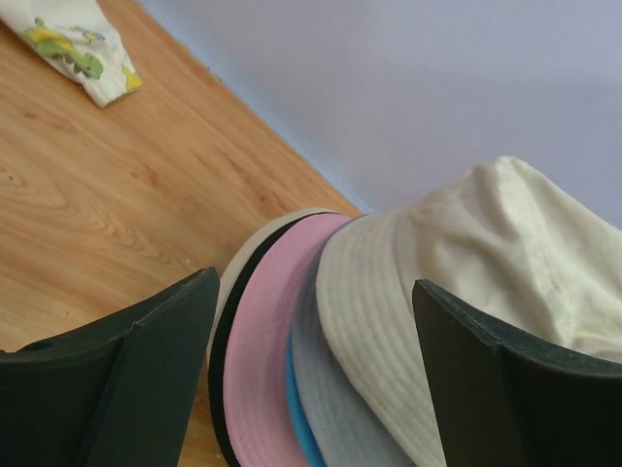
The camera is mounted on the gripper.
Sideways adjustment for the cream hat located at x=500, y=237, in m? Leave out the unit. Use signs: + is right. 0.097
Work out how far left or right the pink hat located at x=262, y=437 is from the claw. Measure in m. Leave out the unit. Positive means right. -0.035
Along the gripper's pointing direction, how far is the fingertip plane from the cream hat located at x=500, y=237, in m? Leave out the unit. 0.049
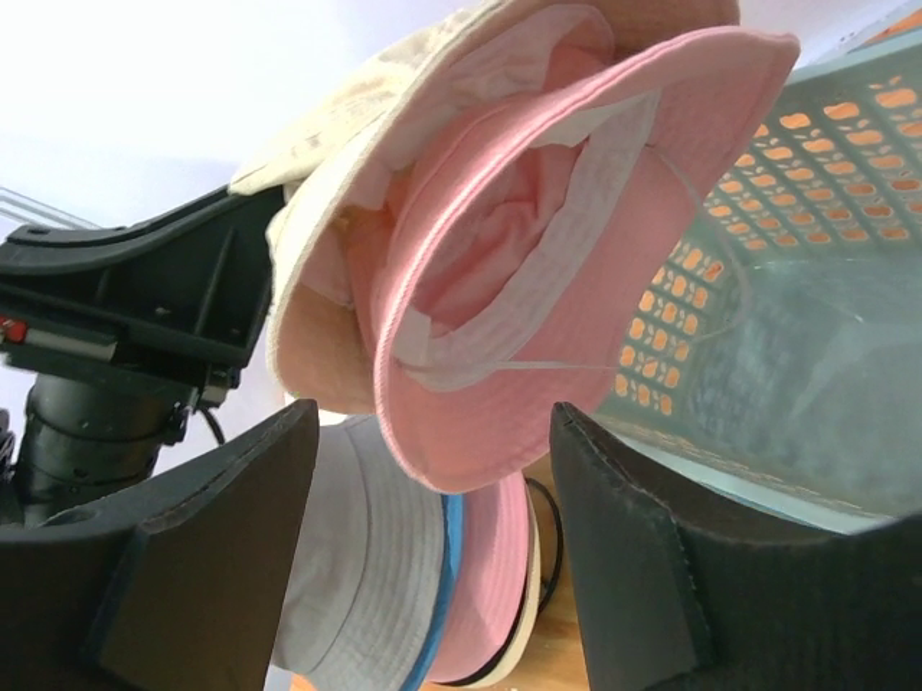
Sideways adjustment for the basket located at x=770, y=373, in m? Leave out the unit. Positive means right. 0.226
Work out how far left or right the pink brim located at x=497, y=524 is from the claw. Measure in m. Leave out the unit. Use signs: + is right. 0.036
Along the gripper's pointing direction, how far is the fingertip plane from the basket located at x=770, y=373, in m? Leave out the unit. 0.154
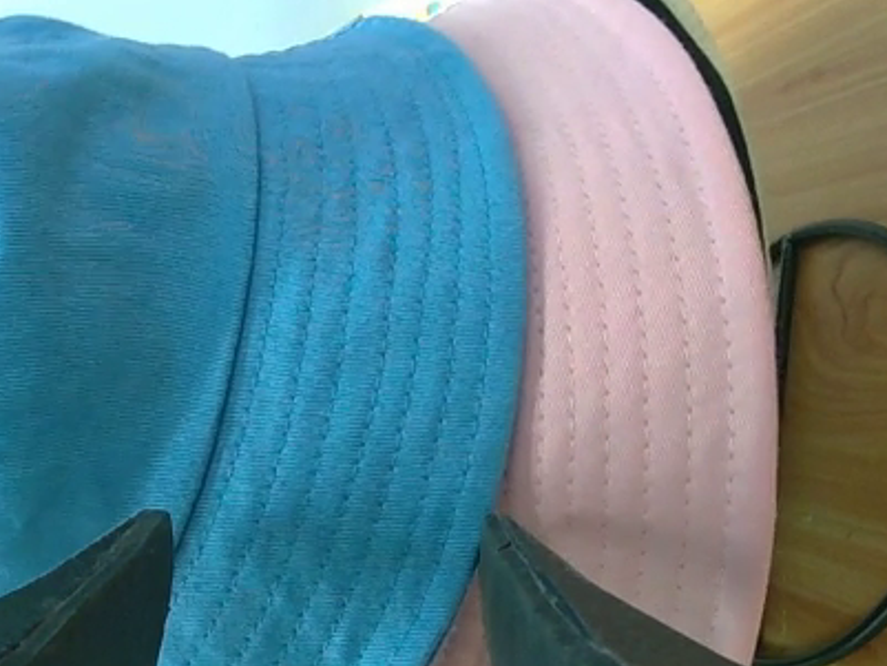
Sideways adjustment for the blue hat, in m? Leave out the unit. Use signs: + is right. -0.052
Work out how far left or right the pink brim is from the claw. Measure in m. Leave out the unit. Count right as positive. 0.054
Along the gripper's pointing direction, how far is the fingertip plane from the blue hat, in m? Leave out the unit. 0.031
